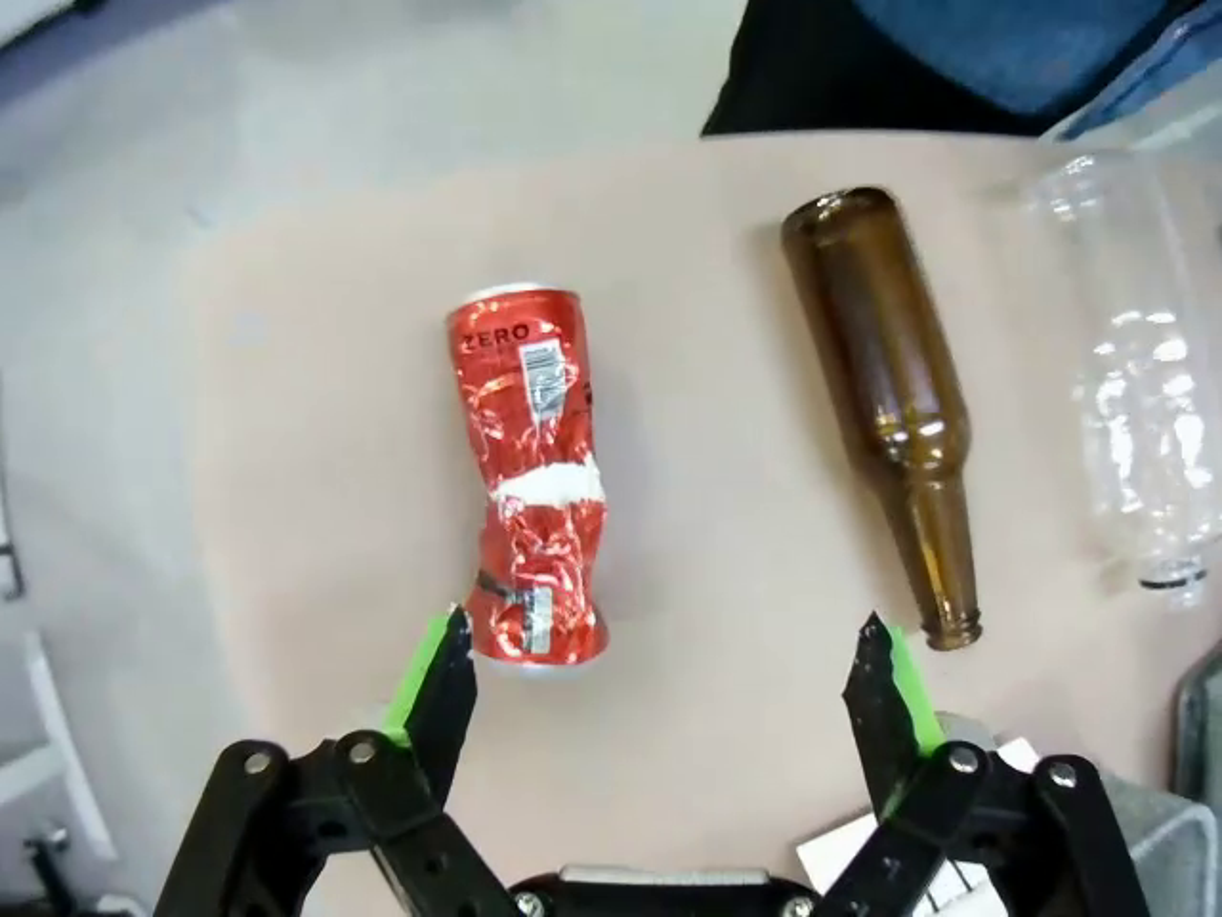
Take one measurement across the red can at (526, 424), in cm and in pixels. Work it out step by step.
Real span ≈ 13.1 cm
Opposite edges: (517, 285), (543, 664)
Span in the image = sqrt((543 - 517)^2 + (664 - 285)^2) = 380 px
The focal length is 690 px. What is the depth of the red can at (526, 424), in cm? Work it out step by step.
Depth = focal length * real span / span in the image = 690 * 13.1 / 380 = 23.8 cm
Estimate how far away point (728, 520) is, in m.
0.290
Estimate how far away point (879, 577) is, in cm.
29.7
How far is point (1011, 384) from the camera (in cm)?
31.0
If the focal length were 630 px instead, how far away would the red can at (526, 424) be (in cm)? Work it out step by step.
Depth = focal length * real span / span in the image = 630 * 13.1 / 380 = 21.7 cm
